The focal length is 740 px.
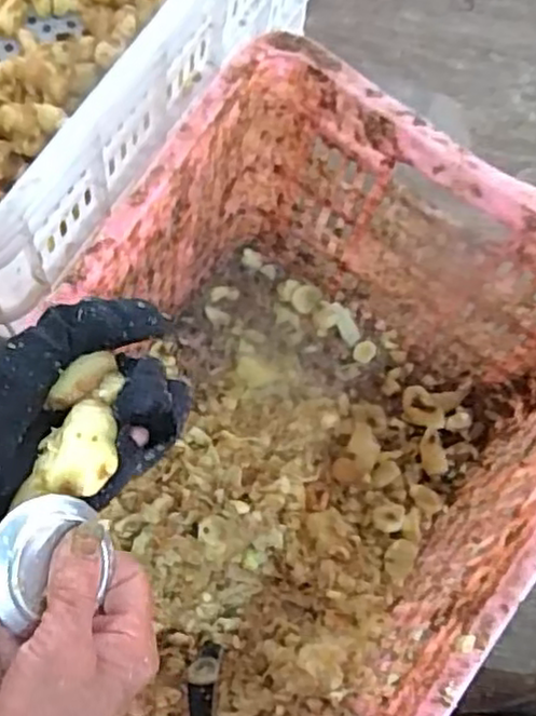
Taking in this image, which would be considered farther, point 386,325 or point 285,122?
point 386,325

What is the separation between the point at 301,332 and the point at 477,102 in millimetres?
343

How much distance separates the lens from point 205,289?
765mm

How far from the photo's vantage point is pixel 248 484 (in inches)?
25.26

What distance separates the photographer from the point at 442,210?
0.577 meters

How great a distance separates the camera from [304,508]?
0.646 m

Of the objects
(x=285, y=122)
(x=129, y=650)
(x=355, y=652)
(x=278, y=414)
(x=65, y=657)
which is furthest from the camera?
(x=278, y=414)

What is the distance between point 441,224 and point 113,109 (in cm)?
25.2

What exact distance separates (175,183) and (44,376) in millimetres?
223

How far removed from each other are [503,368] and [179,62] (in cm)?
37.6

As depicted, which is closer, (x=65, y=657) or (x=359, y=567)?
(x=65, y=657)

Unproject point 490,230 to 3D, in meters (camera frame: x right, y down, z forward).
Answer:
(0.154, -0.085, 0.565)

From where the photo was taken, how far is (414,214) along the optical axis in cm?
59.7

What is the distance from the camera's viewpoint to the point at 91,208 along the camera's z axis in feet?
1.957

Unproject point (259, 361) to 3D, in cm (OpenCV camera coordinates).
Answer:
(-1.1, 0.7, 74.2)

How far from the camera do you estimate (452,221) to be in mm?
583

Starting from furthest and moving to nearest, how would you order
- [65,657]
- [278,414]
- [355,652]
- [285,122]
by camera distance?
1. [278,414]
2. [285,122]
3. [355,652]
4. [65,657]

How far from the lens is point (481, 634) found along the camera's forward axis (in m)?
0.426

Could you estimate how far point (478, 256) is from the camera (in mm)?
593

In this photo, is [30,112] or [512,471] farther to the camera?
[30,112]

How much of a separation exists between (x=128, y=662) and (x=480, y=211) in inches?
15.80

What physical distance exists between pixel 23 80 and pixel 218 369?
1.185 ft

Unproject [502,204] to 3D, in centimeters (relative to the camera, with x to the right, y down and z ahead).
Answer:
(15.4, -9.7, 54.0)
